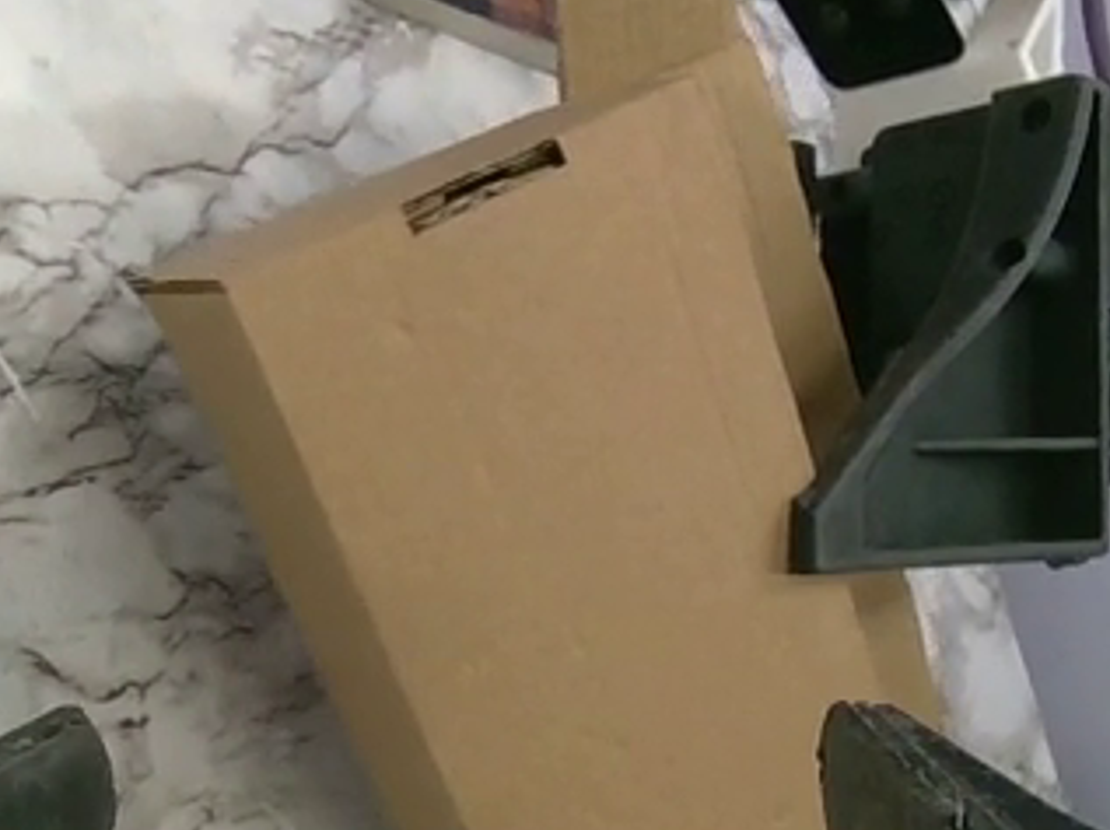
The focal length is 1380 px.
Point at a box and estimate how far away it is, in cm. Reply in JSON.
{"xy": [523, 386], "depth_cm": 21.9}
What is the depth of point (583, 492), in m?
0.23
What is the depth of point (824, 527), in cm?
25.1
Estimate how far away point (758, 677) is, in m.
0.25
